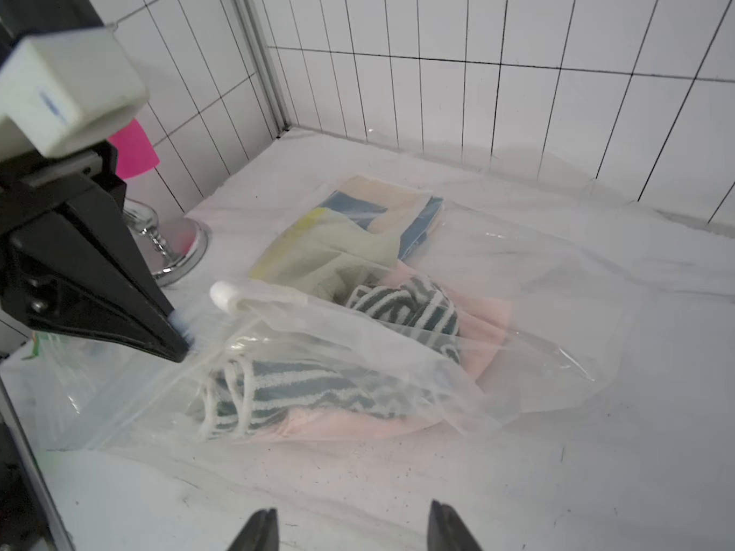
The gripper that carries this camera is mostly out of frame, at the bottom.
### If you want to line up with the pink towel at pixel (x=484, y=315), is it a left or a right move?
right

### How far must the arm move sideways so the gripper is aligned with the striped towel at pixel (x=423, y=315)?
79 mm to the right

### What distance along the pointing axis separates the jaws from the striped towel at pixel (x=423, y=315)?
312 mm

### How far forward must the end effector still travel before its fingertips come level with the pink towel at pixel (x=484, y=315)?
331 mm

